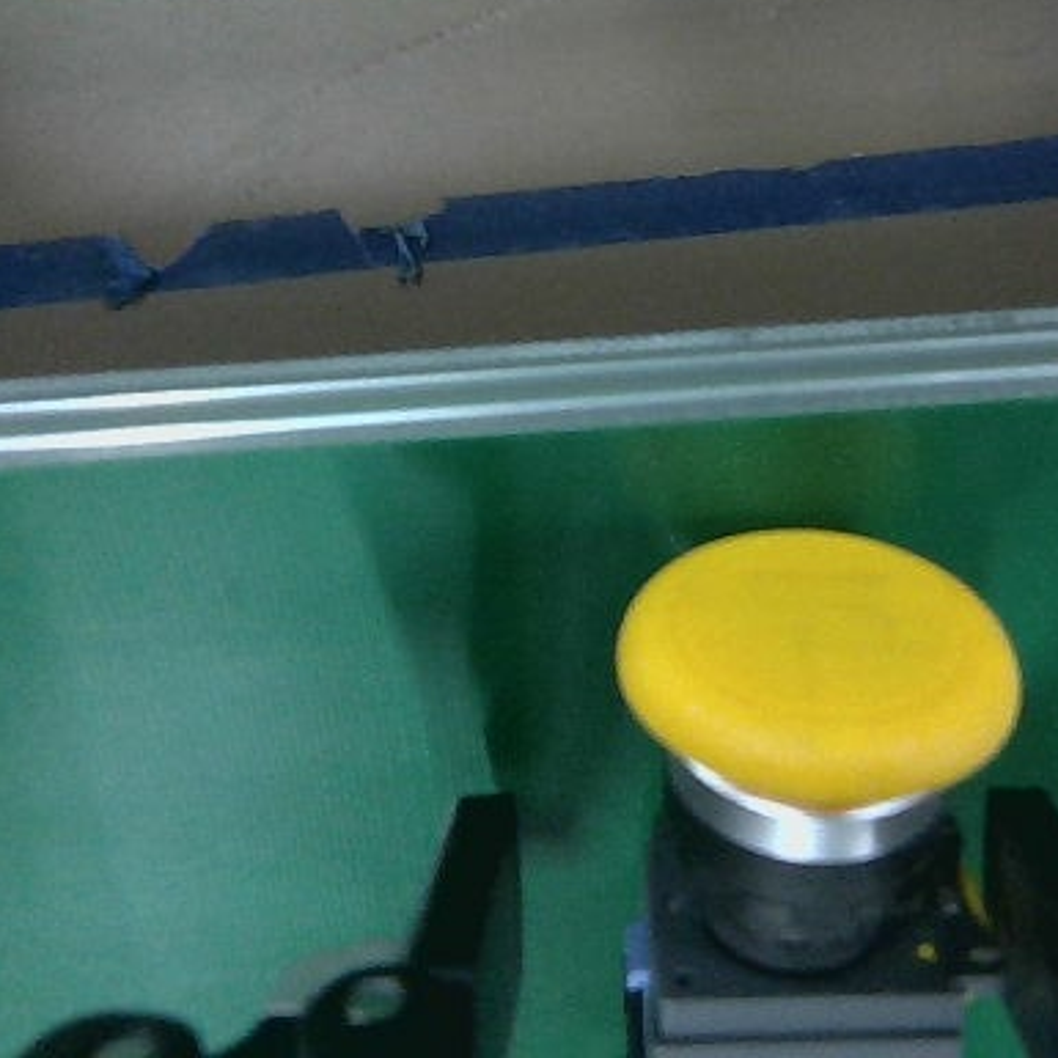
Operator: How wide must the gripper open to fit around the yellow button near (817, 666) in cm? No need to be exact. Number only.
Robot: 4
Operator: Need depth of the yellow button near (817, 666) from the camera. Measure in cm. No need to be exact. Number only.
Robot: 13
